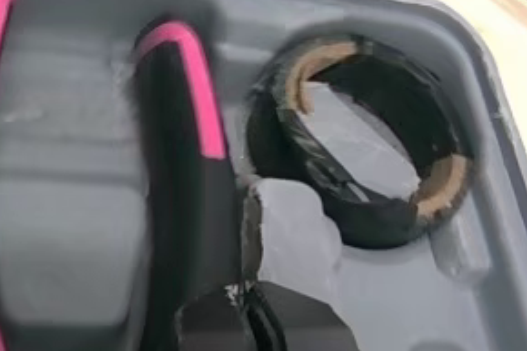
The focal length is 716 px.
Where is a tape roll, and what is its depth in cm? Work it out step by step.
Position in the image: (359, 148)
Edges: (272, 63), (453, 210)
Apparent span = sqrt((453 - 272)**2 + (210 - 63)**2) = 233 px
Actual span ~ 4.5 cm
Distance = focal length * actual span / apparent span = 716 * 4.5 / 233 = 13.8 cm
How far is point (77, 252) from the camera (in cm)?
12.2
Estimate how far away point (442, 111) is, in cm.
14.3
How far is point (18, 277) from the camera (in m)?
0.117
